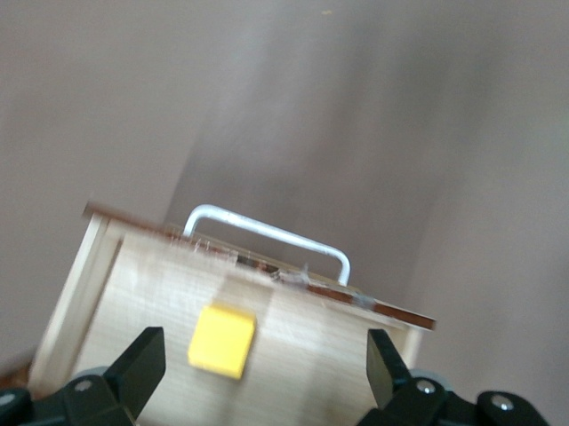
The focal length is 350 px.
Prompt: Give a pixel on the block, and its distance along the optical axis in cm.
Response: (221, 340), 31.2 cm

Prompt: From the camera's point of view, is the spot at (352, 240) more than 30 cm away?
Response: yes

